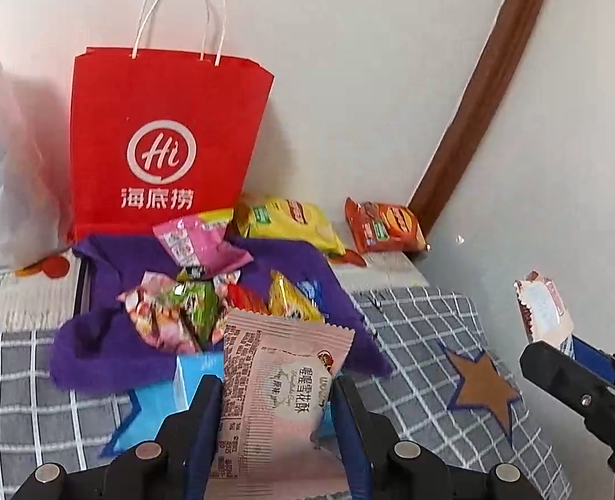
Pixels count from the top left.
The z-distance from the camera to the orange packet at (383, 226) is 67.5 cm.
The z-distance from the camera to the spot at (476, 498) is 5.8 cm.
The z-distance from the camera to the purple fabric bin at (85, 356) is 26.0 cm.
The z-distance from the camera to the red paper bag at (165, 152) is 38.0 cm.
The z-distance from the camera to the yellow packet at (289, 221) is 56.1 cm.
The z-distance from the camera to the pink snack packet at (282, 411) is 10.0 cm.
